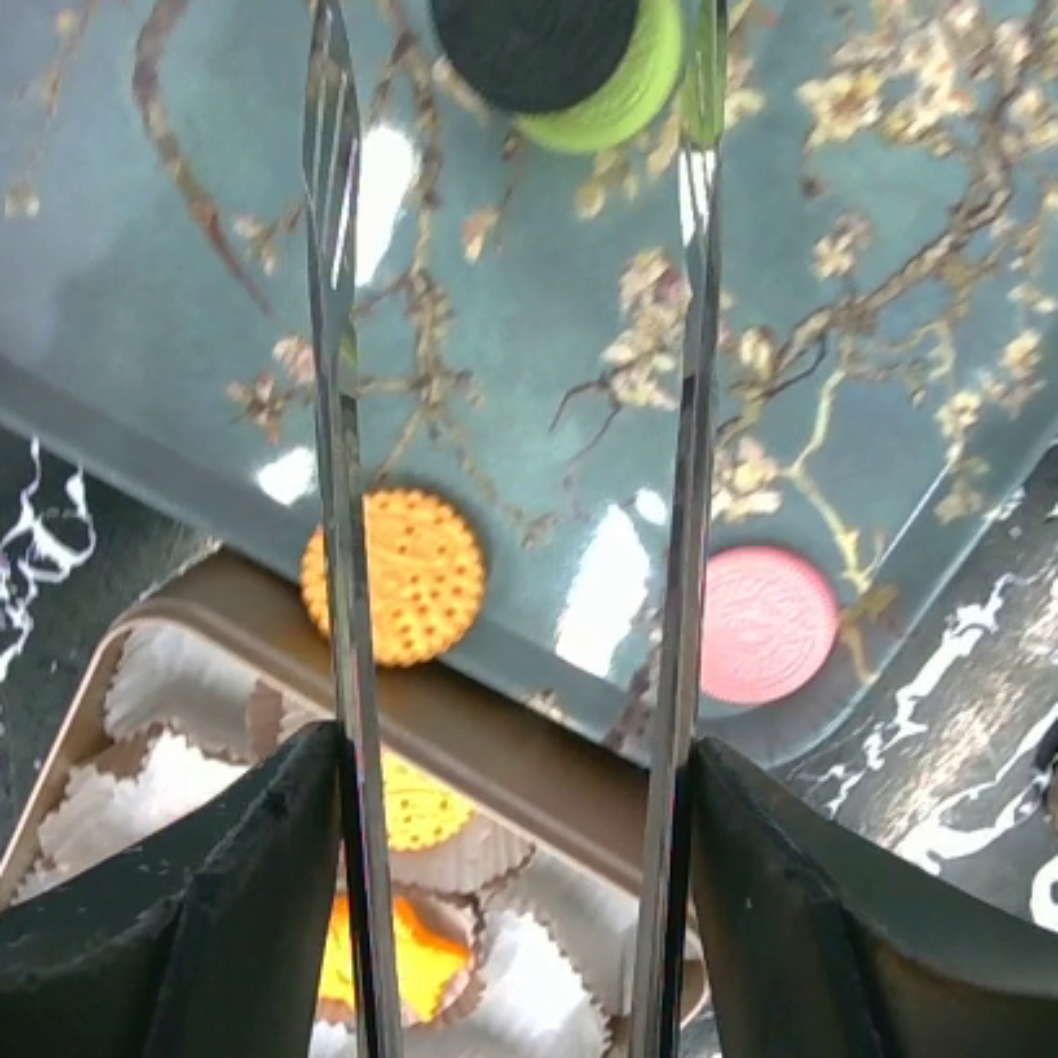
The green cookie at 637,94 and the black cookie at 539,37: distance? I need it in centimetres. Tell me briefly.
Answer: ~2.7 cm
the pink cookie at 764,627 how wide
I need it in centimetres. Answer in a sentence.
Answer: I'd estimate 3.6 cm.
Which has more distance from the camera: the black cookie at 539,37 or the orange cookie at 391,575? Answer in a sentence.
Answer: The more distant is the orange cookie.
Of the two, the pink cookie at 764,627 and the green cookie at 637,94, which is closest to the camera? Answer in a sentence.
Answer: The green cookie is in front.
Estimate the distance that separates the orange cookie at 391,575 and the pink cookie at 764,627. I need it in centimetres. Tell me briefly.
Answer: About 10.1 cm apart.
